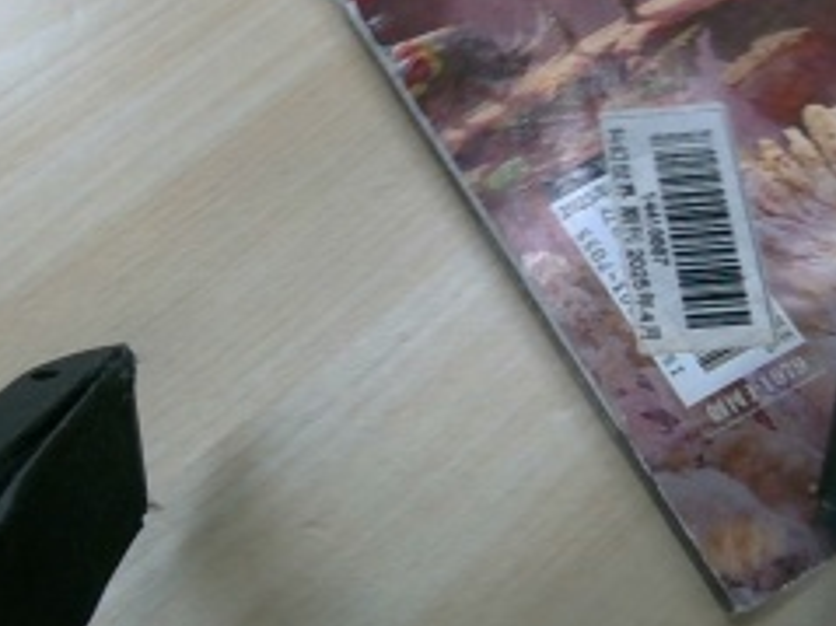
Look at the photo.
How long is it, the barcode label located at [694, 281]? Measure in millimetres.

39 millimeters

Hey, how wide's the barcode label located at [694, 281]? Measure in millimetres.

19 millimeters

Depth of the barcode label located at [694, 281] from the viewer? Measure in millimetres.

115 millimeters

